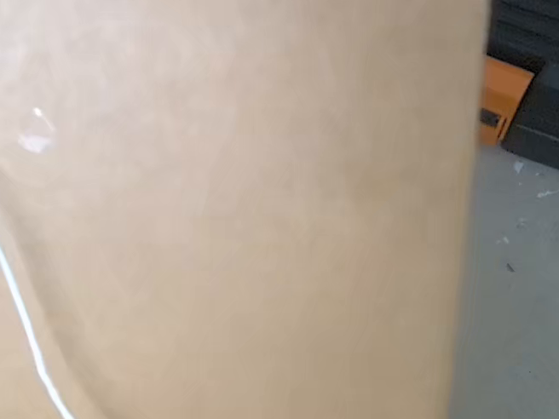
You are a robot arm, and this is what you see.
* **pixel (542,153) distance to camera:** 0.38 meters
* **pixel (238,76) / pixel (542,153) distance:** 0.33 meters
* **pixel (189,392) z-depth:** 0.09 meters
* **pixel (312,366) z distance from camera:** 0.09 meters
* **distance pixel (331,158) to pixel (362,227):** 0.01 meters
* **depth at pixel (362,227):** 0.09 meters
* **Euclidean pixel (312,366)–pixel (93,278):** 0.04 meters
